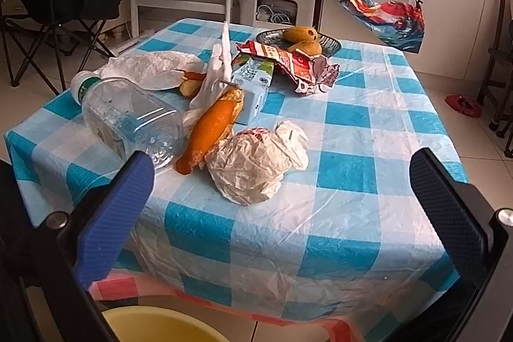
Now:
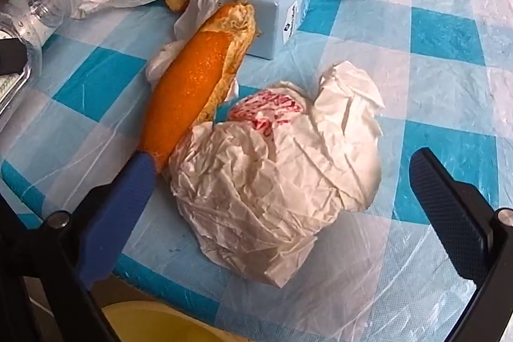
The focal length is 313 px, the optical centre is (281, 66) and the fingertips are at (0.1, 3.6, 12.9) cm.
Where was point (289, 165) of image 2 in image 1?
[269, 146]
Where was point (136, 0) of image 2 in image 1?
[160, 86]
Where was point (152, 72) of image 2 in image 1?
[185, 121]
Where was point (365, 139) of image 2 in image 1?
[299, 146]
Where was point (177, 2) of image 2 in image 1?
[187, 91]
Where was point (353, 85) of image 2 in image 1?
[293, 127]
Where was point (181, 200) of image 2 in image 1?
[216, 169]
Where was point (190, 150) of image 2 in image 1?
[220, 147]
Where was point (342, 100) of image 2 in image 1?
[288, 130]
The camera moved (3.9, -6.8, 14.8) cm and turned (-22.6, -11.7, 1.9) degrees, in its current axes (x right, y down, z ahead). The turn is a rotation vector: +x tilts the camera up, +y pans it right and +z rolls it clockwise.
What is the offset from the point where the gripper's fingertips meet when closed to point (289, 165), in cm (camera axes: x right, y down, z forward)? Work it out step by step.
Same point in image 1: (269, 146)
Lens distortion: small
Without the rotation = (269, 146) rotated by (22.6, 11.7, -1.9) degrees = (334, 20)
Shift in y = 20 - 165 = -145 px
Pixels from centre = 20 - 66 = -46 px
Depth = (focal length * move down - pixels from centre * move ahead) / shift = (313 * (-6.8) - (-46) * 14.8) / (-145) = (-2128.4 - (-680.8)) / (-145) = -1447.6 / (-145) = 10.0 cm
Right of the camera = (x - centre x) * depth / focal length = (289 - 281) * 10.0 / 313 = 0.3 cm
Down from the camera = (y - centre y) * depth / focal length = (165 - 66) * 10.0 / 313 = 3.2 cm
From the fingertips = (right, down, depth) - fingertips = (0.3, 3.2, 10.0) - (0.1, 3.6, 12.9) = (0.2, -0.4, -2.9) cm
Between the fingers? maybe
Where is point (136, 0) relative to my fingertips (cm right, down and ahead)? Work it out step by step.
Same point in image 1: (160, 86)
Lens distortion: significant, but it mostly cancels in the depth
Without the rotation = (160, 86) rotated by (22.6, 11.7, -1.9) degrees = (224, -36)
Shift in x = 224 - 136 = 88 px
Pixels from centre = 224 - 281 = -57 px
Depth = (focal length * move right - pixels from centre * move ahead) / shift = (313 * 3.9 - (-57) * 14.8) / 88 = (1220.7 - (-843.6)) / 88 = 2064.3 / 88 = 23.5 cm
Right of the camera ~ -12.1 cm
Down from the camera ~ -5.5 cm
From the fingertips = (right, down, depth) - fingertips = (-12.1, -5.5, 23.5) - (0.1, 3.6, 12.9) = (-12.2, -9.1, 10.6) cm
Between the fingers? no
